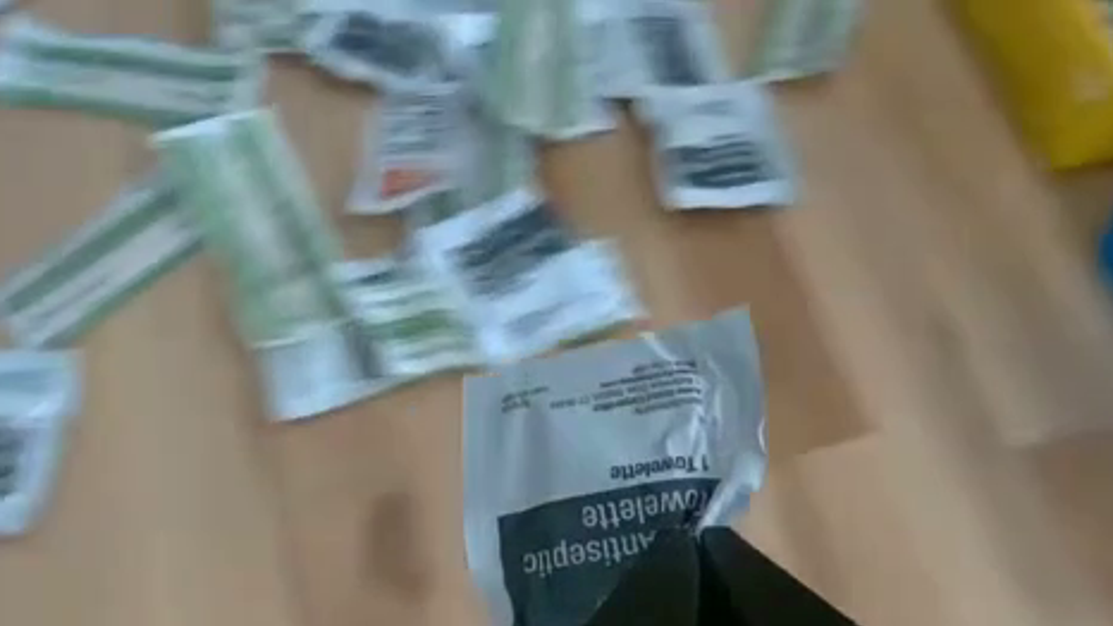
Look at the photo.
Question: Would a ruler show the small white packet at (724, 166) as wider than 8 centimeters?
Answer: nope

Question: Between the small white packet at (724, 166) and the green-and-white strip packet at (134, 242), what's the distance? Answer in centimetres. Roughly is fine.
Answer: The estimated distance from the green-and-white strip packet at (134, 242) to the small white packet at (724, 166) is 20 centimeters.

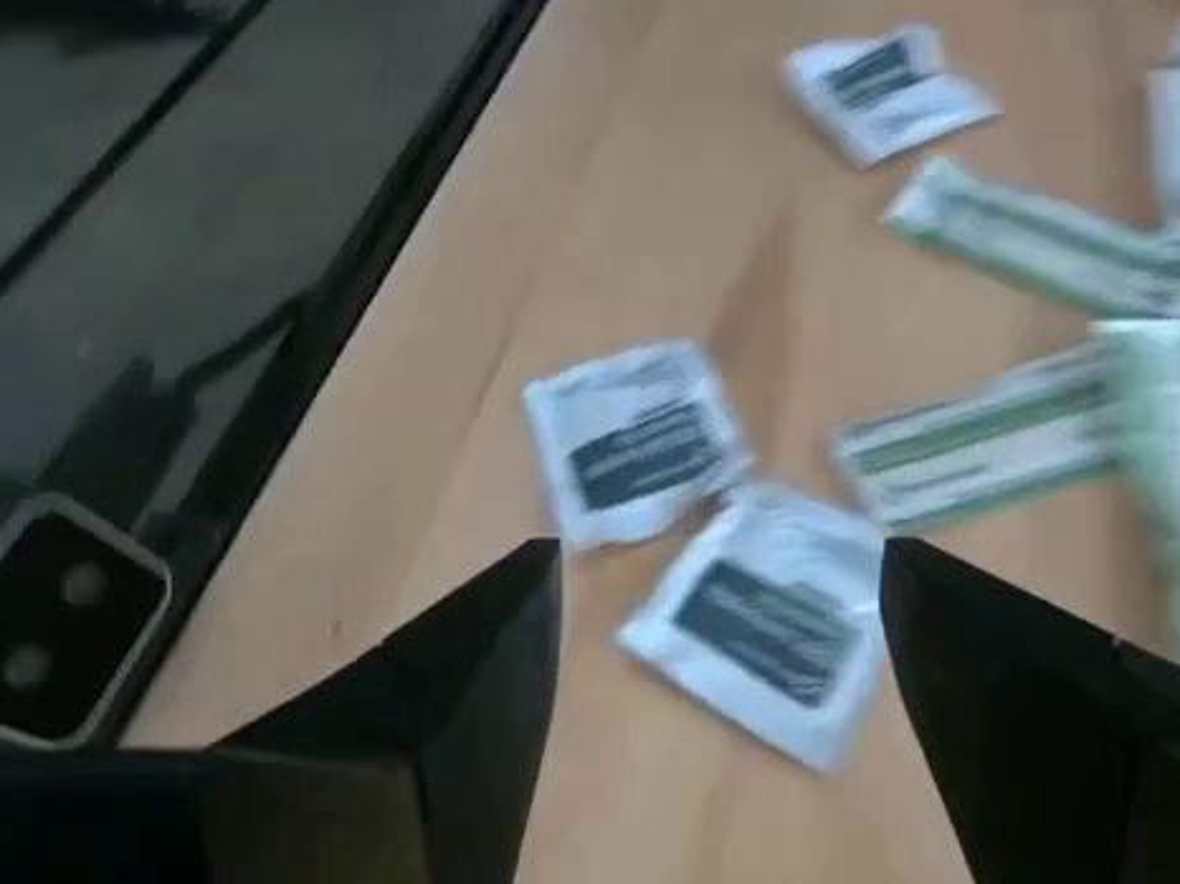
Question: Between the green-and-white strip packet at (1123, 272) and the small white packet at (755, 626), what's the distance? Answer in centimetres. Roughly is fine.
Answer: The estimated distance from the small white packet at (755, 626) to the green-and-white strip packet at (1123, 272) is 14 centimeters.

